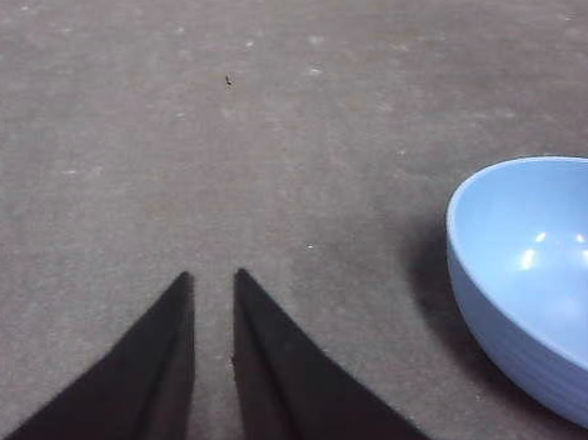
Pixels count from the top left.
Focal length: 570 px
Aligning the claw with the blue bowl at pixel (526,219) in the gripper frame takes 153 millimetres right and 59 millimetres down.
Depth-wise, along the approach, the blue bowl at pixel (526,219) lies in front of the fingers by 148 millimetres.
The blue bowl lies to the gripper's right.
